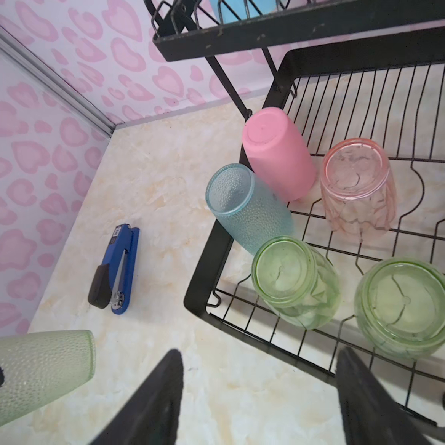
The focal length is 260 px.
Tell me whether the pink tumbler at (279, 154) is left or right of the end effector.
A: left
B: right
B
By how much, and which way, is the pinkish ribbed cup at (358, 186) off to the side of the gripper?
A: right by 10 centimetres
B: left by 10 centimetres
A
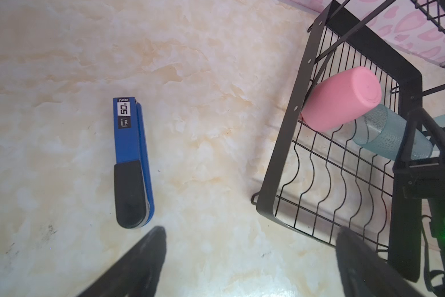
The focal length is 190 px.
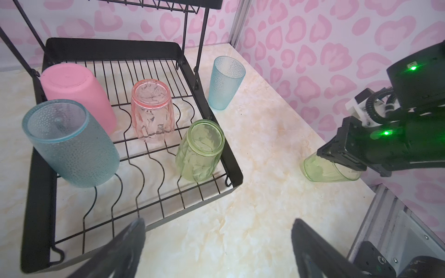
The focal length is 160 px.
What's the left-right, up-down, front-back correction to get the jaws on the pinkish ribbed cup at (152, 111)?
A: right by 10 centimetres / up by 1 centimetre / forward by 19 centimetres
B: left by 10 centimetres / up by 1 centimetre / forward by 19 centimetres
B
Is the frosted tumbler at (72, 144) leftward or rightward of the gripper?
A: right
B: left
B
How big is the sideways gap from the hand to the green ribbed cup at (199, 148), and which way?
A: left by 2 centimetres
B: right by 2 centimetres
A
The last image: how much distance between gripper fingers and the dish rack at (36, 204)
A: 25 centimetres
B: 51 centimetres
A
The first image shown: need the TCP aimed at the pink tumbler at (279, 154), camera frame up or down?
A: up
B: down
A
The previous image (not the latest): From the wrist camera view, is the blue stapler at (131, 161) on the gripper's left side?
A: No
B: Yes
B
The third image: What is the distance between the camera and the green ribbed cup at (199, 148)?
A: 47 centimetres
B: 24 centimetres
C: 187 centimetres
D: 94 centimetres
B
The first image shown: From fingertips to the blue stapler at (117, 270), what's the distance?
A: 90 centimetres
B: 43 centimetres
B
